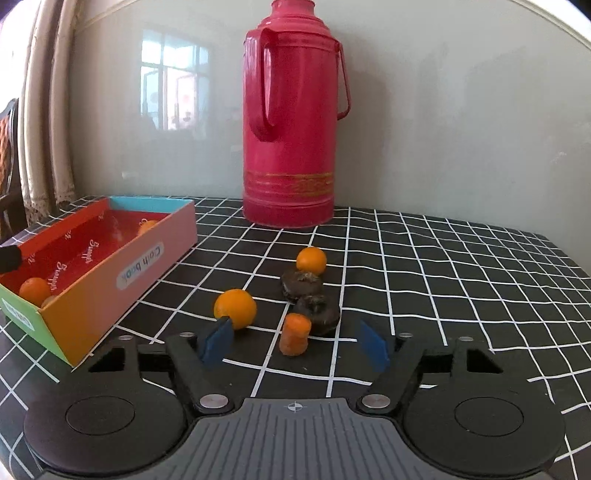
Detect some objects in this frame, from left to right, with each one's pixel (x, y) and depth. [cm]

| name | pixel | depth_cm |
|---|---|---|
| colorful cardboard box | [97, 261] | 29.7 |
| orange fruit | [238, 305] | 20.3 |
| red thermos flask | [296, 91] | 31.9 |
| dark brown mushroom | [296, 284] | 24.2 |
| orange fruit | [313, 260] | 27.3 |
| dark brown mushroom | [323, 312] | 20.9 |

